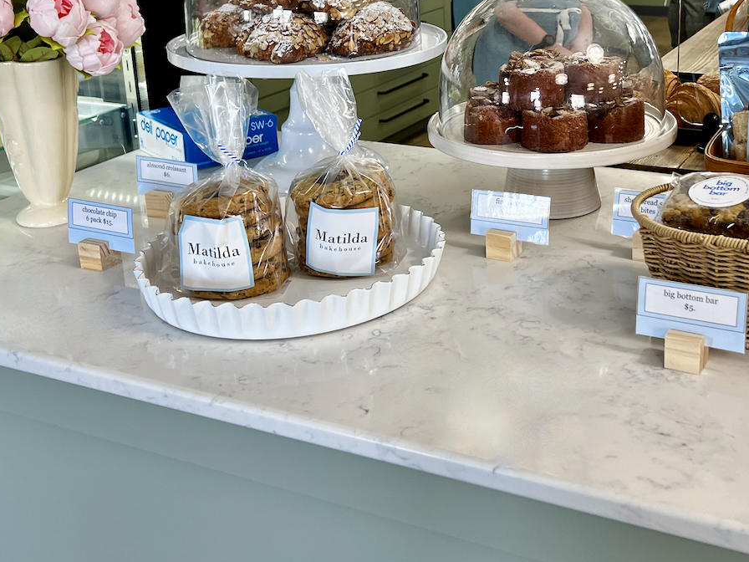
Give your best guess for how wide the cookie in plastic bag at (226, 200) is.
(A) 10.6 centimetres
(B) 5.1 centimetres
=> A
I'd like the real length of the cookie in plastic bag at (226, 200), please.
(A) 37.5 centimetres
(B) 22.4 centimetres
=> B
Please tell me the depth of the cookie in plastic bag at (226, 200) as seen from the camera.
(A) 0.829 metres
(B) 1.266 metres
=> B
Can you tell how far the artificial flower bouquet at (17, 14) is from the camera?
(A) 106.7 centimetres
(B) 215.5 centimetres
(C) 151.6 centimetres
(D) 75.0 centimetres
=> C
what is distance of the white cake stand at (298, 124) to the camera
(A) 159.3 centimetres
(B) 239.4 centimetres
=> A
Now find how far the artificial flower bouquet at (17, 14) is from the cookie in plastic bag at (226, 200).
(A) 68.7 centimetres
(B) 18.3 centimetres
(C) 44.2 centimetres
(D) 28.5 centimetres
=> C
